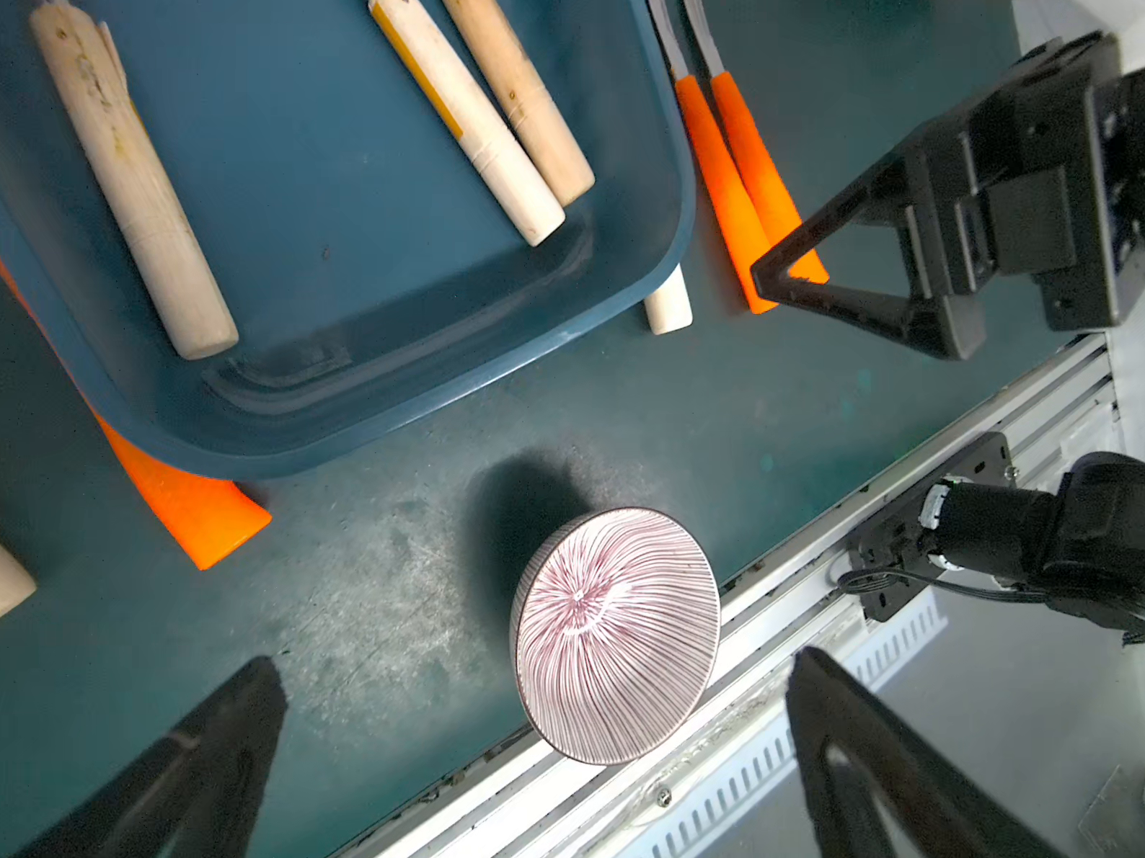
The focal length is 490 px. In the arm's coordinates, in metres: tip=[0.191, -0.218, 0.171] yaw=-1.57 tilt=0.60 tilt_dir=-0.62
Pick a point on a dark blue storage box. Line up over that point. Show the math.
Dark blue storage box: at (391, 295)
Going straight down, the gripper lands at: (400, 530)
Error right in the picture ~ -0.005 m
Error up in the picture ~ 0.111 m
Picture right, in the arm's axes = (cos(yaw), sin(yaw)) = (cos(-1.57), sin(-1.57)) = (0.001, -1.000)
Picture up, in the arm's axes = (-sin(yaw), cos(yaw)) = (1.000, 0.001)
Move = error right * picture right + error up * picture up = -0.005 * (0.001, -1.000) + 0.111 * (1.000, 0.001) = (0.111, 0.005) m
Target = tip + move = (0.191, -0.218) + (0.111, 0.005) = (0.302, -0.213) m
Distance to move = sqrt(0.111**2 + 0.005**2) = 0.111 m
Lined up before the move (within 0.02 m)? 0.111 >= 0.02, so no
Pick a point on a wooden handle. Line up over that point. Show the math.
Wooden handle: at (79, 49)
Going straight down, the gripper lands at: (400, 530)
Error right in the picture ~ -0.121 m
Error up in the picture ~ 0.183 m
Picture right, in the arm's axes = (cos(yaw), sin(yaw)) = (cos(-1.57), sin(-1.57)) = (0.001, -1.000)
Picture up, in the arm's axes = (-sin(yaw), cos(yaw)) = (1.000, 0.001)
Move = error right * picture right + error up * picture up = -0.121 * (0.001, -1.000) + 0.183 * (1.000, 0.001) = (0.183, 0.121) m
Target = tip + move = (0.191, -0.218) + (0.183, 0.121) = (0.374, -0.097) m
Distance to move = sqrt(0.183**2 + 0.121**2) = 0.219 m
Lined up before the move (within 0.02 m)? 0.219 >= 0.02, so no
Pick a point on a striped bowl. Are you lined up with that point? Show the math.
Striped bowl: at (618, 607)
Going straight down, the gripper lands at: (400, 530)
Error right in the picture ~ 0.119 m
Error up in the picture ~ -0.047 m
Picture right, in the arm's axes = (cos(yaw), sin(yaw)) = (cos(-1.57), sin(-1.57)) = (0.001, -1.000)
Picture up, in the arm's axes = (-sin(yaw), cos(yaw)) = (1.000, 0.001)
Move = error right * picture right + error up * picture up = 0.119 * (0.001, -1.000) + (-0.047) * (1.000, 0.001) = (-0.047, -0.119) m
Target = tip + move = (0.191, -0.218) + (-0.047, -0.119) = (0.144, -0.337) m
Distance to move = sqrt((-0.047)**2 + (-0.119)**2) = 0.128 m
Lined up (within 0.02 m)? 0.128 >= 0.02, so no
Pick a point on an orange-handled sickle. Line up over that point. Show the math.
Orange-handled sickle: at (204, 511)
Going straight down, the gripper lands at: (400, 530)
Error right in the picture ~ -0.082 m
Error up in the picture ~ 0.018 m
Picture right, in the arm's axes = (cos(yaw), sin(yaw)) = (cos(-1.57), sin(-1.57)) = (0.001, -1.000)
Picture up, in the arm's axes = (-sin(yaw), cos(yaw)) = (1.000, 0.001)
Move = error right * picture right + error up * picture up = -0.082 * (0.001, -1.000) + 0.018 * (1.000, 0.001) = (0.018, 0.082) m
Target = tip + move = (0.191, -0.218) + (0.018, 0.082) = (0.209, -0.136) m
Distance to move = sqrt(0.018**2 + 0.082**2) = 0.084 m
Lined up before the move (within 0.02 m)? 0.084 >= 0.02, so no
